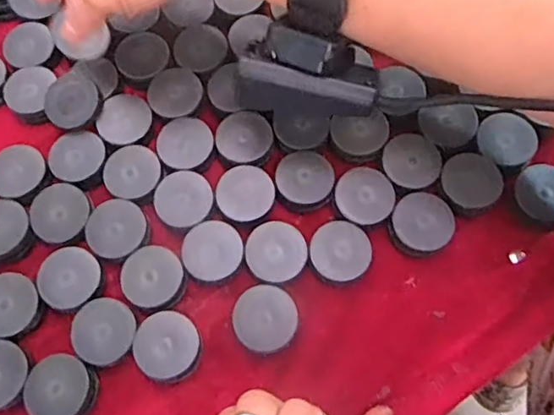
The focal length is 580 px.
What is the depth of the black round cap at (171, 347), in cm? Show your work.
Opposite edges: (167, 310), (167, 384)
Real span ≈ 3.8 cm
Span in pixels = 384 - 310 = 74 px
Distance = focal length · real span / span in pixels = 580 · 3.8 / 74 = 29.8 cm
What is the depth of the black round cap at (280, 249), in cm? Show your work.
Opposite edges: (276, 221), (276, 285)
Real span ≈ 3.4 cm
Span in pixels = 285 - 221 = 64 px
Distance = focal length · real span / span in pixels = 580 · 3.4 / 64 = 30.8 cm
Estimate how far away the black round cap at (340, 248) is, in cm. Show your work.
Opposite edges: (340, 220), (340, 285)
Real span ≈ 3.5 cm
Span in pixels = 285 - 220 = 65 px
Distance = focal length · real span / span in pixels = 580 · 3.5 / 65 = 31.2 cm
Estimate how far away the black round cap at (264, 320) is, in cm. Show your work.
Opposite edges: (264, 284), (264, 356)
Real span ≈ 3.7 cm
Span in pixels = 356 - 284 = 72 px
Distance = focal length · real span / span in pixels = 580 · 3.7 / 72 = 29.8 cm
